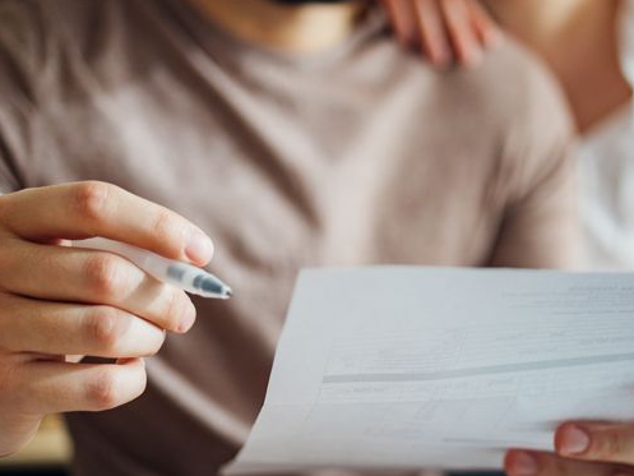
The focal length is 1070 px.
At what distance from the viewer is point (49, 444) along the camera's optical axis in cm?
191

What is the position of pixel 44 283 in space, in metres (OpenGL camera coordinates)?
(-0.13, -0.02, -0.52)

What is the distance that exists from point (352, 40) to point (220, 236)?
0.25 meters

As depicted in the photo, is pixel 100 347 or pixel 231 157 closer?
pixel 100 347

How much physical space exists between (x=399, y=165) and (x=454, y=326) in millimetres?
530

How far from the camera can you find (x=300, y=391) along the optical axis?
1.77ft

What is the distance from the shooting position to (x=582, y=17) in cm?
137

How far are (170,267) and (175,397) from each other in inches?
17.8

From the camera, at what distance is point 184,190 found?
97cm

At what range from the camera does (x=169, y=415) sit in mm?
956

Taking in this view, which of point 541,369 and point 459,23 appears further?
point 459,23

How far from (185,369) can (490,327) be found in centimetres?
50

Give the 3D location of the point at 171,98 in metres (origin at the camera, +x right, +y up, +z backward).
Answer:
(-0.13, 0.13, -0.99)

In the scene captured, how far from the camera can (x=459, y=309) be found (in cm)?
51

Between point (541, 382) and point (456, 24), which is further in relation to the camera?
point (456, 24)

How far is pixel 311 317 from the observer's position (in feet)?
1.63

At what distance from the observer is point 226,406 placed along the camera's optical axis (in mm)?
975

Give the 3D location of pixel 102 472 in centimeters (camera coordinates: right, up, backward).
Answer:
(-19, -21, -99)

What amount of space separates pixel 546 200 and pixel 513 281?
1.89ft

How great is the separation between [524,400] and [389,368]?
3.8 inches

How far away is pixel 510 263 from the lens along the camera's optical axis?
3.46ft
